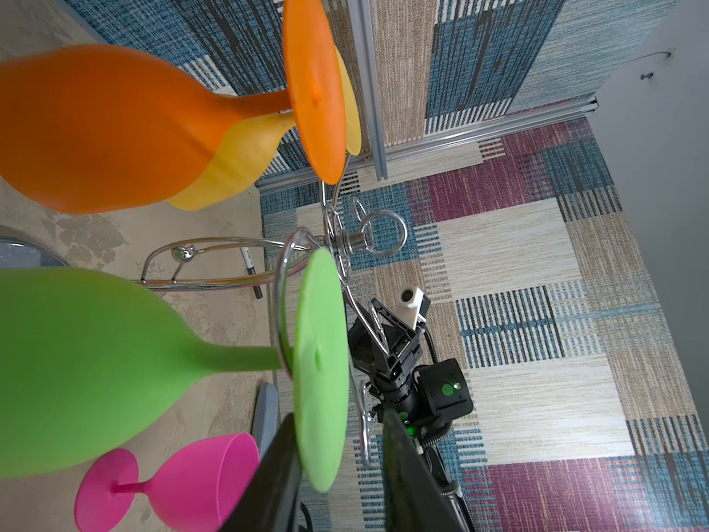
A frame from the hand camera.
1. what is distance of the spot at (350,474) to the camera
The spot at (350,474) sits about 770 millimeters away.
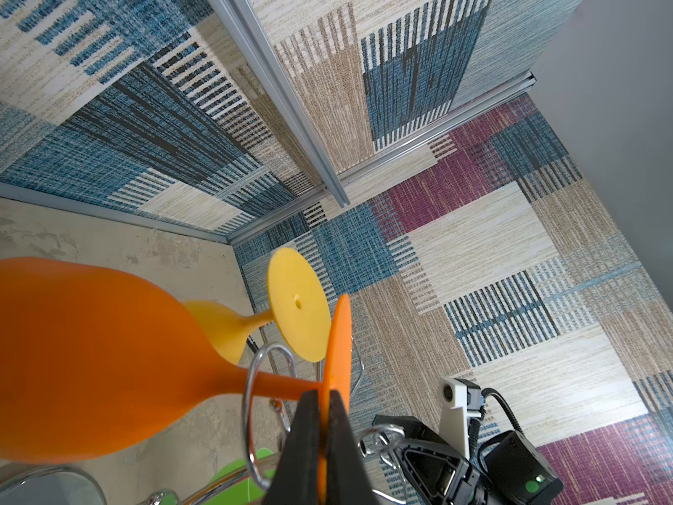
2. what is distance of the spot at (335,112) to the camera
The spot at (335,112) sits about 558 millimeters away.
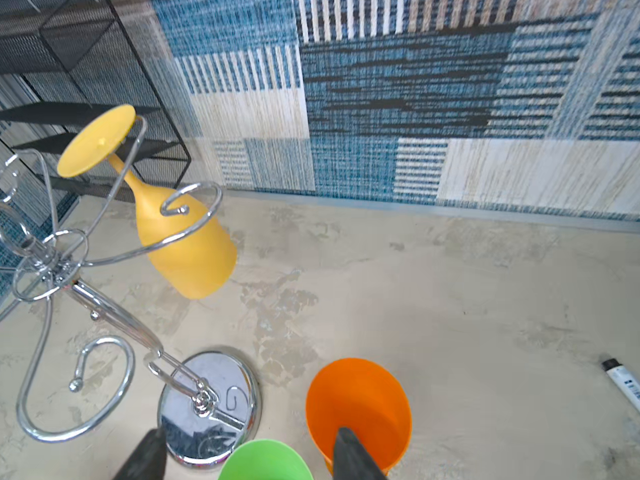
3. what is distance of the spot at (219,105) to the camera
The spot at (219,105) sits about 591 millimeters away.
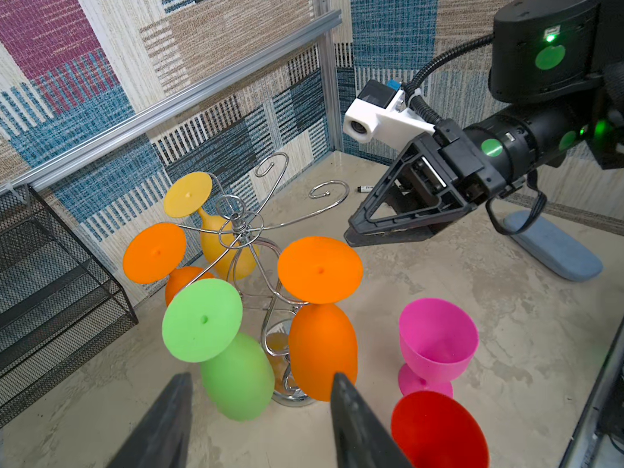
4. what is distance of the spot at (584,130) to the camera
The spot at (584,130) sits about 278 millimeters away.
